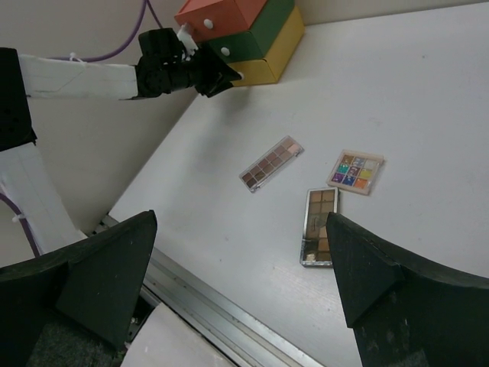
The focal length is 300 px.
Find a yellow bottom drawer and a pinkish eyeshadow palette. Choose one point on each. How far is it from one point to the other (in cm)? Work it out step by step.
Yellow bottom drawer: pixel (265, 70), depth ~ 71.0 cm
Pinkish eyeshadow palette: pixel (355, 171), depth ~ 48.5 cm
Offset across the image ~ 28.1 cm
Depth offset = 71.0 - 48.5 = 22.5 cm
Distance = sqrt(offset across the image**2 + depth offset**2) = sqrt(28.1**2 + 22.5**2) = 36.0 cm
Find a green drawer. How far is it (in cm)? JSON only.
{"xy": [250, 45], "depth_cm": 66.7}
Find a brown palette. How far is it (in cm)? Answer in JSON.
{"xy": [323, 199], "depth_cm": 48.4}
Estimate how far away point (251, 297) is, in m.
0.458
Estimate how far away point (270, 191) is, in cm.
55.2
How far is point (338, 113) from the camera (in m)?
0.579
